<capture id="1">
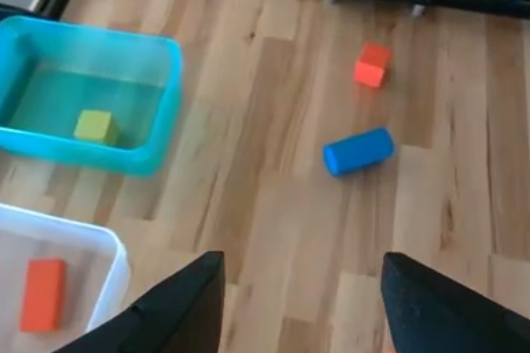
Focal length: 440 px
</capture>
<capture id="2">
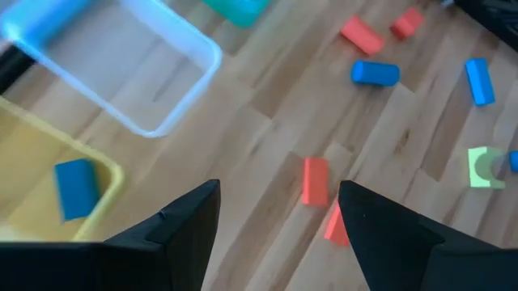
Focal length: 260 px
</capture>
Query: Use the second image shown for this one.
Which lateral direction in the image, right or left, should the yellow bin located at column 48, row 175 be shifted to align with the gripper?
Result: Right.
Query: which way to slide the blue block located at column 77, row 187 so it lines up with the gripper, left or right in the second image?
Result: Right.
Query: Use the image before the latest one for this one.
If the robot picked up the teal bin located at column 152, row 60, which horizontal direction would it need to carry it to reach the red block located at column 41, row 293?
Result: Left.
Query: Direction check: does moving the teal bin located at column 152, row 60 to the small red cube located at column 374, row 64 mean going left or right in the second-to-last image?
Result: Right.
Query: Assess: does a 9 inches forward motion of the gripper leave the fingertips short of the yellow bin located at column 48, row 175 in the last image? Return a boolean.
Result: False
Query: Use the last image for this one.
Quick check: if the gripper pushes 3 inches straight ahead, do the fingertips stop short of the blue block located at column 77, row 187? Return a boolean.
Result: True
